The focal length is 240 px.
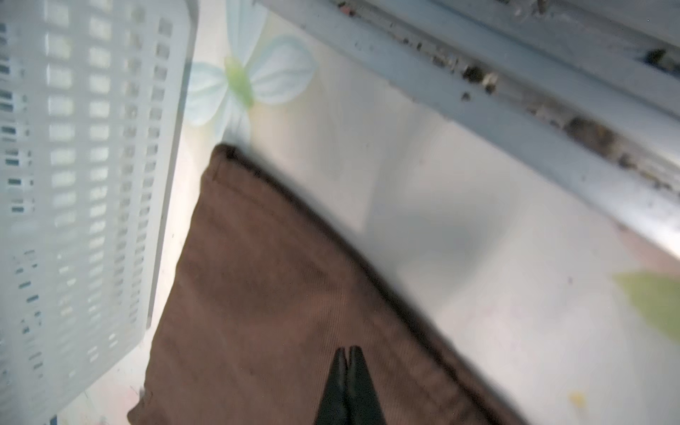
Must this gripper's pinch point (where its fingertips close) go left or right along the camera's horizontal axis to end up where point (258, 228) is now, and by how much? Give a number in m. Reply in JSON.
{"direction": "left", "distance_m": 0.049}

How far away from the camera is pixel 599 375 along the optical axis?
8.4cm

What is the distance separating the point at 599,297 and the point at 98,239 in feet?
0.792

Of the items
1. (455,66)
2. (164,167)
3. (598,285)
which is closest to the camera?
(598,285)

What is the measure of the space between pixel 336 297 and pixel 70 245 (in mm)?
146

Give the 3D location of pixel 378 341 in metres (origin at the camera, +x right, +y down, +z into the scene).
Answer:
(0.017, 0.056, 0.116)

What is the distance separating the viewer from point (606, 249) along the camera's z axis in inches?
3.08

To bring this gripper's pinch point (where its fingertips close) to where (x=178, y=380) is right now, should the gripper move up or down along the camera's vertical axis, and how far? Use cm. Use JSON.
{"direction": "down", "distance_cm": 8.3}

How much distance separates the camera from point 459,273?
100 mm

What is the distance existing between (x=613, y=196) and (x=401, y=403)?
0.372 feet

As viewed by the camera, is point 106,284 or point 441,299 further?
point 106,284

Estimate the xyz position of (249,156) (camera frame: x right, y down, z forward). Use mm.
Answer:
(-56, -34, 142)

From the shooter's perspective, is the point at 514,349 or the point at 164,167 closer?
the point at 514,349

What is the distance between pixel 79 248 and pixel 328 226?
14.1 centimetres

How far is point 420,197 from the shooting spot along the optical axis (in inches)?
4.03

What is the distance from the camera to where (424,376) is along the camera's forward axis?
0.109m

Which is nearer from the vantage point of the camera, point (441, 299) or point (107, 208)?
point (441, 299)

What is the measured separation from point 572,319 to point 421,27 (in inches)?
4.90

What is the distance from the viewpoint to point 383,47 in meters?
0.107

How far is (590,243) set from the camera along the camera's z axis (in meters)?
0.080

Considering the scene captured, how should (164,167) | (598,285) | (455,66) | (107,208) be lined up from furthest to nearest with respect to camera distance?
(164,167)
(107,208)
(455,66)
(598,285)

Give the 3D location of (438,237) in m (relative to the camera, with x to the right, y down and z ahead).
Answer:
(0.040, 0.008, 0.101)

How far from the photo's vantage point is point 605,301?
80 millimetres

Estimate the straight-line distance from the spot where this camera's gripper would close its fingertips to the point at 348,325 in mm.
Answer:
28

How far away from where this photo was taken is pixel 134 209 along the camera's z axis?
156mm

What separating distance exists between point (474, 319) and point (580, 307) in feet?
0.113

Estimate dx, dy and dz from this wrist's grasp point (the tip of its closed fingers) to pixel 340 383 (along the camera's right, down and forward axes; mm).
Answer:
(0, -3, -22)
